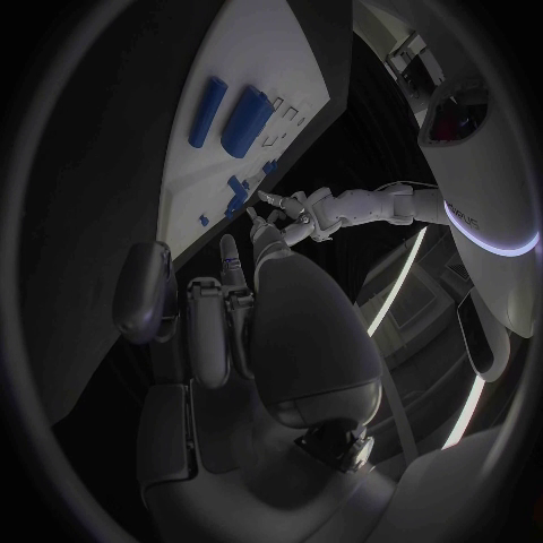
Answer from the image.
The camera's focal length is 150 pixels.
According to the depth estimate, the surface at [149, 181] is 10.3 cm from the camera.
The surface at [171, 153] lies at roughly 9.7 cm from the camera.
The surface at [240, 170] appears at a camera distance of 23.9 cm.
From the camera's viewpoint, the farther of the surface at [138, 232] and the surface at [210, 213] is the surface at [210, 213].
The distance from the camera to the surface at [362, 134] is 99.1 cm.
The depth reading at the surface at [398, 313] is 197.8 cm.
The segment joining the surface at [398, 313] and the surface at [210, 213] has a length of 295.4 cm.
